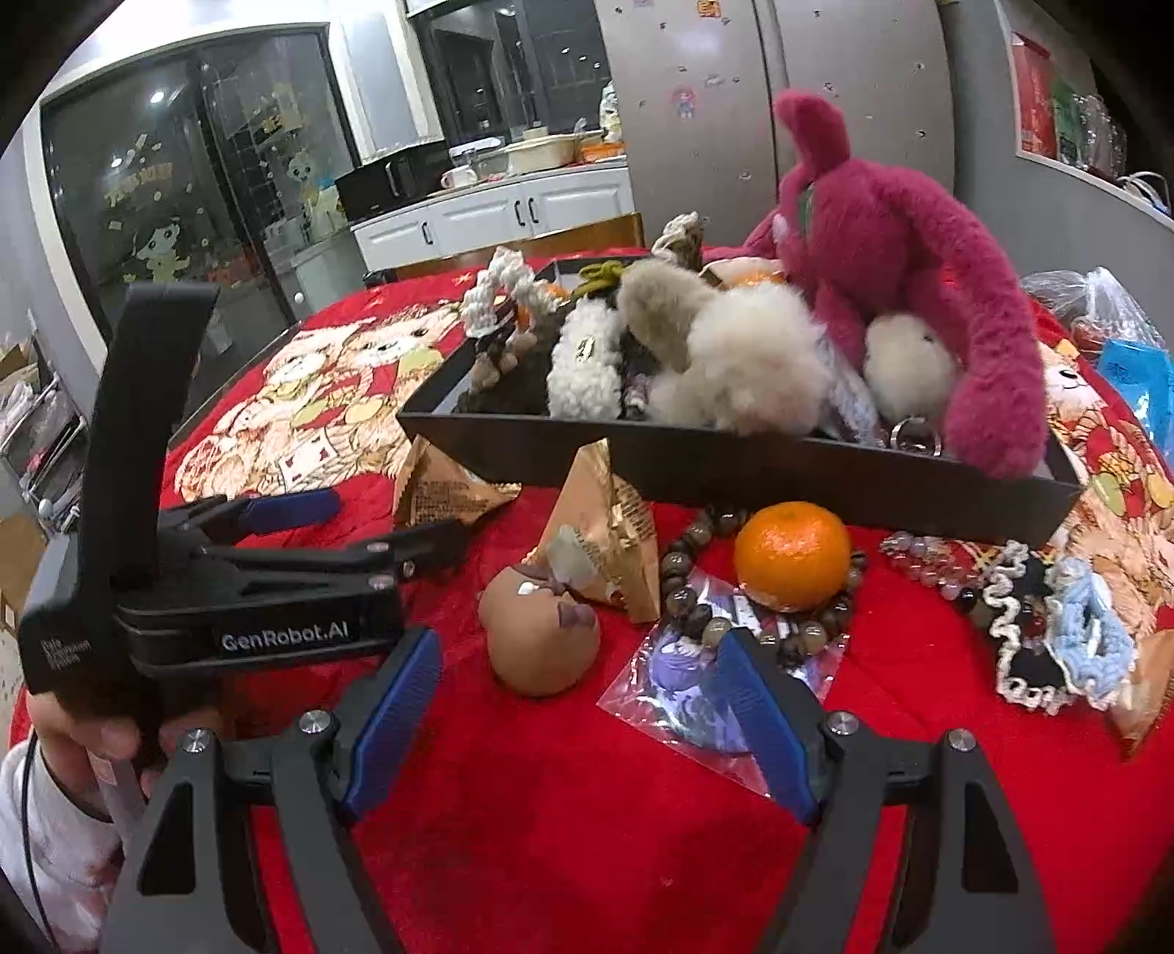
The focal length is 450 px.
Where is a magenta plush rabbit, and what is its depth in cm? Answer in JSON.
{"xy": [896, 249], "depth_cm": 13.3}
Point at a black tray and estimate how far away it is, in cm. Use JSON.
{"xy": [843, 470], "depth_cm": 13.7}
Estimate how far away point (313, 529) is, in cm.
21.2
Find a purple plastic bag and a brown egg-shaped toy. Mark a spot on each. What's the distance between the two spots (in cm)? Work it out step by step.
Purple plastic bag: pixel (696, 676), depth ≈ 12.7 cm
Brown egg-shaped toy: pixel (540, 639), depth ≈ 12.4 cm
Offset in the image plane ≈ 4.9 cm
Depth offset = 12.7 − 12.4 = 0.3 cm
Straight-line distance = √(offset in the image plane² + depth offset²) = √(4.9² + 0.3²) = 4.9 cm
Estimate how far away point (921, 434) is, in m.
0.15
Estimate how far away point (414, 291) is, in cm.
47.0
